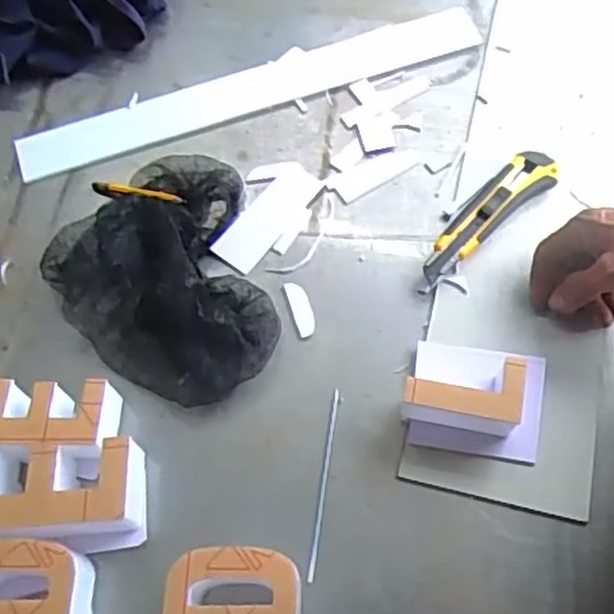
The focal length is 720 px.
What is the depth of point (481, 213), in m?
0.61
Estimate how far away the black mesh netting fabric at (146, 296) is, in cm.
58.3
